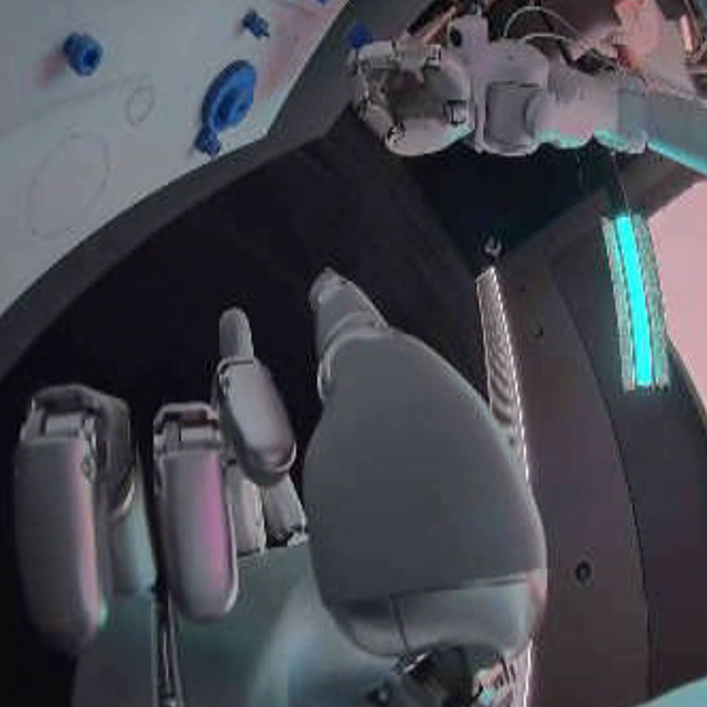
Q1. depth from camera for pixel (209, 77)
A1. 17.4 centimeters.

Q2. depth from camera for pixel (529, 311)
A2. 265.3 centimeters.

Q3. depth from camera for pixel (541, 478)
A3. 176.8 centimeters.

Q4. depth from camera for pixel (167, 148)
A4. 19.1 centimeters.

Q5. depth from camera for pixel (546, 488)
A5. 170.4 centimeters.

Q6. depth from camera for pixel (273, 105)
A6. 32.9 centimeters.

